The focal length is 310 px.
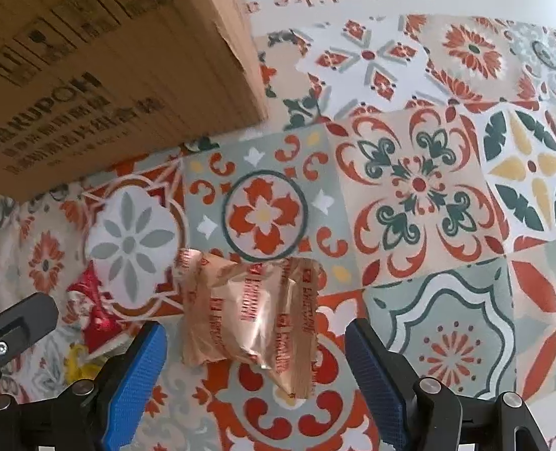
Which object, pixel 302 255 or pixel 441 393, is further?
pixel 302 255

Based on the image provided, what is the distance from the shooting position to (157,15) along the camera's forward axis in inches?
3.43

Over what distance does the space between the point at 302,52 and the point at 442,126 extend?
0.107 meters

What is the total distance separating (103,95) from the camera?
0.122 m

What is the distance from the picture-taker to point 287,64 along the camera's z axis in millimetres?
194

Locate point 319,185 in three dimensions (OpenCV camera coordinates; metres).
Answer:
(0.023, -0.023, 0.172)

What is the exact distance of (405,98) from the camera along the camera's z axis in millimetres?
175

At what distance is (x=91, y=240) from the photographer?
19.2 centimetres

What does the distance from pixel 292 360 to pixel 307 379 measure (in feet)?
0.039

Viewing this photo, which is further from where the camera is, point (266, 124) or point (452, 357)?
point (266, 124)

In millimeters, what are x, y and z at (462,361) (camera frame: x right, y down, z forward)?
(104, 73, 138)

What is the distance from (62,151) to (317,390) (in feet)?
0.685

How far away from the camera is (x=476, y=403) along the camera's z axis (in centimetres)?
6.5

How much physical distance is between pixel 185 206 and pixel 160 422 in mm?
141

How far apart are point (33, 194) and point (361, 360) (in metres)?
0.272

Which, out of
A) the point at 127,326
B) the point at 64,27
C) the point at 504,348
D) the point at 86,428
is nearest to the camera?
the point at 86,428

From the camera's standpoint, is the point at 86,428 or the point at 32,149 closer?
the point at 86,428

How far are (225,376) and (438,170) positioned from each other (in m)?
0.170

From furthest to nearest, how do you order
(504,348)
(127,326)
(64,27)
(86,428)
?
(127,326) > (504,348) > (64,27) > (86,428)

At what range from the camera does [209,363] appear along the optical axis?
6.35 inches

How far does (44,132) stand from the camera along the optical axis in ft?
0.436

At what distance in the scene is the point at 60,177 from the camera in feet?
0.630

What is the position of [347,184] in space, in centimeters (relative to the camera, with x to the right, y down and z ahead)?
(3.9, -2.3, 16.9)
